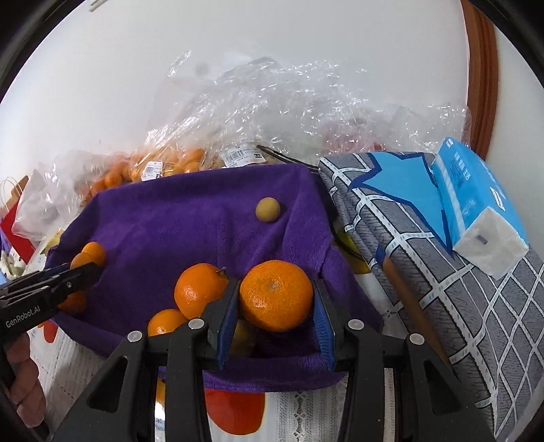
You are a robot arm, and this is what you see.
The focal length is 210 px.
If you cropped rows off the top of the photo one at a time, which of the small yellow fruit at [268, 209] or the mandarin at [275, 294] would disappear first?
The small yellow fruit.
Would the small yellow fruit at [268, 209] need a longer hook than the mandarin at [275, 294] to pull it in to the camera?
Yes.
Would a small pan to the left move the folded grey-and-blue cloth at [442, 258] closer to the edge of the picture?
Yes.
